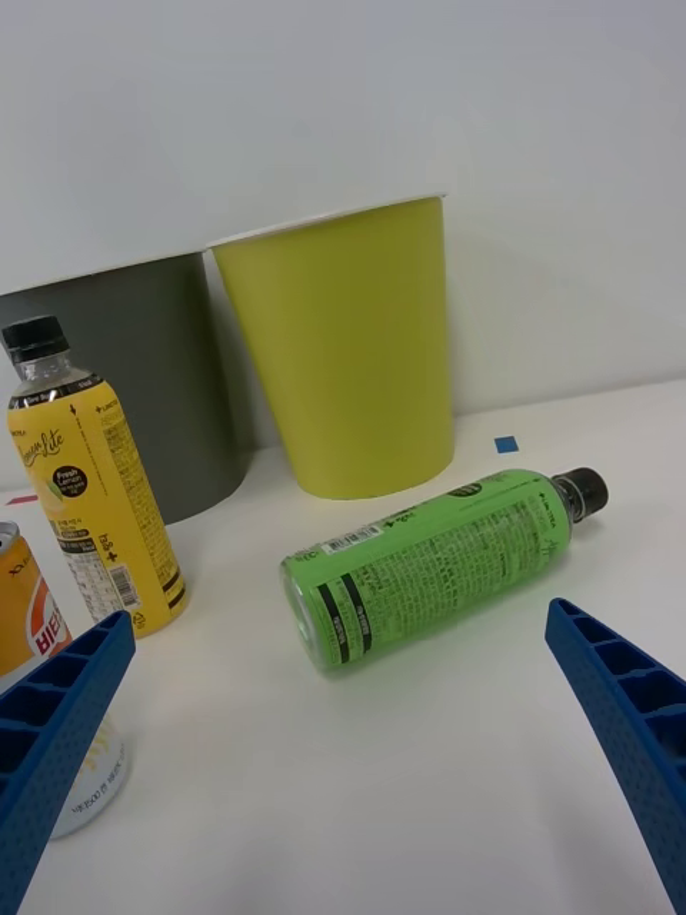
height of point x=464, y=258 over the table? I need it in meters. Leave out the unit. 0.167
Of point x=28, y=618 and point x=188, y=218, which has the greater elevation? point x=188, y=218
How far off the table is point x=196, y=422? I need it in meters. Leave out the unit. 0.085
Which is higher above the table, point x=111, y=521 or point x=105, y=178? point x=105, y=178
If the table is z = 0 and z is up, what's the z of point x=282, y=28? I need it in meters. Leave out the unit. 0.399
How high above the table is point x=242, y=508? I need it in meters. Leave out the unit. 0.000
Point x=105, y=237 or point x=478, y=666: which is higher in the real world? point x=105, y=237
